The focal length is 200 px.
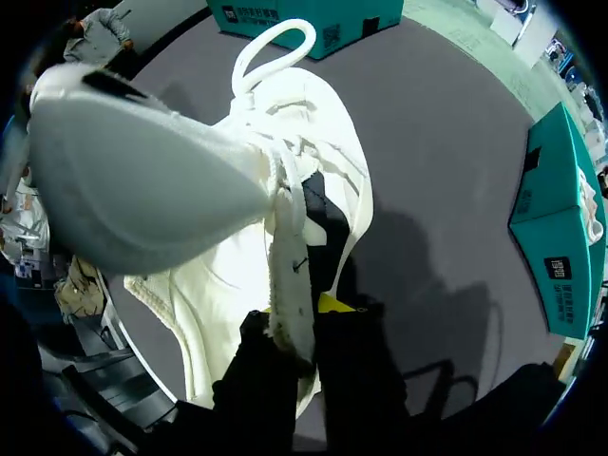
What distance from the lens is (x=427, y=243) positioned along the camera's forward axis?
0.661 feet

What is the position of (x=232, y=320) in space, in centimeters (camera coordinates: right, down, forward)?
(-8.1, 10.9, 18.5)

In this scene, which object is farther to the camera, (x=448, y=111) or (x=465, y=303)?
(x=448, y=111)

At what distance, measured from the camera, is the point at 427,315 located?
187 mm

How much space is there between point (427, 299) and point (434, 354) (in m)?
0.085

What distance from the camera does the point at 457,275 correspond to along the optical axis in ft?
0.622

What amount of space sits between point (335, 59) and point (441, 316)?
16.21 inches

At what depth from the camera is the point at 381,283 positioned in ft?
0.660

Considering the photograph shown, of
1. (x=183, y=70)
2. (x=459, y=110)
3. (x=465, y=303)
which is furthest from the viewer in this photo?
(x=183, y=70)

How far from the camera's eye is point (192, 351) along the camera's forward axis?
17.0cm

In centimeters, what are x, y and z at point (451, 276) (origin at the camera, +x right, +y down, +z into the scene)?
(17.3, 7.0, 19.0)

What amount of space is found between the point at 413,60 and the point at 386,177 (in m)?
0.266

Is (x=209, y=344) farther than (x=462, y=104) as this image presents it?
No

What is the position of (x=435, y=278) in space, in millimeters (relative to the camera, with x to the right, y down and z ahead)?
(148, 70, 193)

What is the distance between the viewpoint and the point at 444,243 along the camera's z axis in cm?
19.8

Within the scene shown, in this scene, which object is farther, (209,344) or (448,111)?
(448,111)

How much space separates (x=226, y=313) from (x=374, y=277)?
0.540ft

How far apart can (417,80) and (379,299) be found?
335mm

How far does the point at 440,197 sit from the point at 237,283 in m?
0.251

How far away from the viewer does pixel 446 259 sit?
19.5 cm

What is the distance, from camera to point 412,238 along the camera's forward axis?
20.5cm

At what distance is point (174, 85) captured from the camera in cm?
30.5

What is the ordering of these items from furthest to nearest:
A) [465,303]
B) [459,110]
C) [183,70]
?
1. [183,70]
2. [459,110]
3. [465,303]
